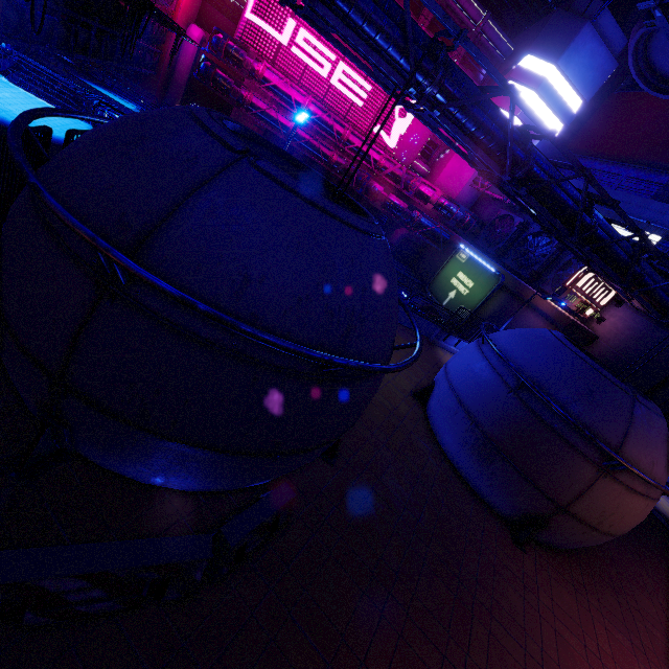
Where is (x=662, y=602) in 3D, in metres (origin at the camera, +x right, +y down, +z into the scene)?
(11.63, 9.52, 11.88)

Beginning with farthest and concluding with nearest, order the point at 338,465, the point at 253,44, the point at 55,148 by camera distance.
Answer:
the point at 253,44 > the point at 55,148 > the point at 338,465

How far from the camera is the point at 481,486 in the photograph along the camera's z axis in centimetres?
1048

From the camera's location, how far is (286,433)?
5.04 m

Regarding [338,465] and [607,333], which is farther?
[607,333]

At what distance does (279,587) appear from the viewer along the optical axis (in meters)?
5.46

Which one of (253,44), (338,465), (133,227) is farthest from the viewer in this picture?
(253,44)

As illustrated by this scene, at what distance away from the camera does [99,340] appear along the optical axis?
157 inches

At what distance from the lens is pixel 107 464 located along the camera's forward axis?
16.8 ft

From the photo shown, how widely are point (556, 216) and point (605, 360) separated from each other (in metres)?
12.3

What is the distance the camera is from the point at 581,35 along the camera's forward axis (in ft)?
105

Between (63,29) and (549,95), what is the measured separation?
137 ft

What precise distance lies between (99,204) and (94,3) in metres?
29.9

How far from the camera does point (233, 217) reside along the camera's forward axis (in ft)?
13.7

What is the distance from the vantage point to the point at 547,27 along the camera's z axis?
33125 millimetres

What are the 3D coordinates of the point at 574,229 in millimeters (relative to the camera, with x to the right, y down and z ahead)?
(11010, -4821, 15352)

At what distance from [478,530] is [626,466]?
4.11m

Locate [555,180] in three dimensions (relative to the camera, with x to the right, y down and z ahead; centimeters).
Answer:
(881, -615, 1334)

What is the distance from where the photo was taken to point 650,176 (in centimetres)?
2922

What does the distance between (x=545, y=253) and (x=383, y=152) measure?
20626 millimetres

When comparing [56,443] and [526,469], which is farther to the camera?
[526,469]

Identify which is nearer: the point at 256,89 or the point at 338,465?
the point at 338,465

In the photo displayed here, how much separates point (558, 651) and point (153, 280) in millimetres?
11256
